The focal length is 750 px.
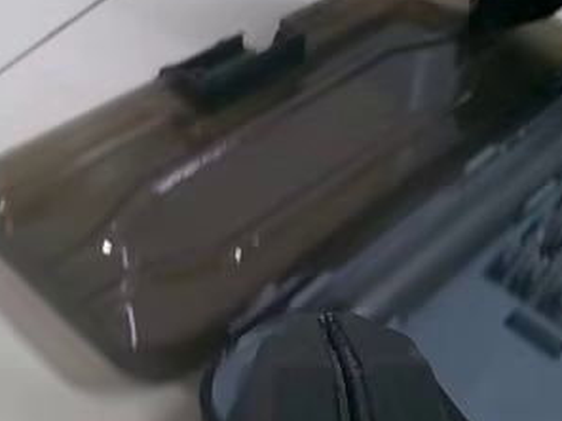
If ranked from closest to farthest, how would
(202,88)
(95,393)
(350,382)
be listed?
(350,382), (95,393), (202,88)

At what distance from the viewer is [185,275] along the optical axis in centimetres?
18.5

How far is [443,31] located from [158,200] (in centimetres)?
13.0

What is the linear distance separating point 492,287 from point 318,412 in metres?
0.118

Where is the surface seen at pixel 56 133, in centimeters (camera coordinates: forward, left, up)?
(21.4, 6.4, 2.2)

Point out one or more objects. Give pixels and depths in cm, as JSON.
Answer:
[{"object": "lid", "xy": [259, 184], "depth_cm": 21.0}]

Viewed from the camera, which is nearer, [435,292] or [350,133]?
[435,292]

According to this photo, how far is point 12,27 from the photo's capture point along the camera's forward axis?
10.24 inches

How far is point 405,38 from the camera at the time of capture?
26.8cm

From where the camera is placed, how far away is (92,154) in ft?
0.691

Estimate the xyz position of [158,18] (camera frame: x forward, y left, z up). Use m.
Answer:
(0.270, 0.043, 0.068)

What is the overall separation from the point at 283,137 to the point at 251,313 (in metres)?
0.074

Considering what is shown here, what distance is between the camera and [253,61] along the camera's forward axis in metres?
0.238

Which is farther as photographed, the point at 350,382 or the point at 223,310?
the point at 223,310

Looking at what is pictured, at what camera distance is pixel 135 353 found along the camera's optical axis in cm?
16.7

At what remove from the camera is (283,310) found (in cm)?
16.3

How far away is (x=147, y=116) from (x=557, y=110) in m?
0.118

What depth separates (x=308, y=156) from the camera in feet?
0.722
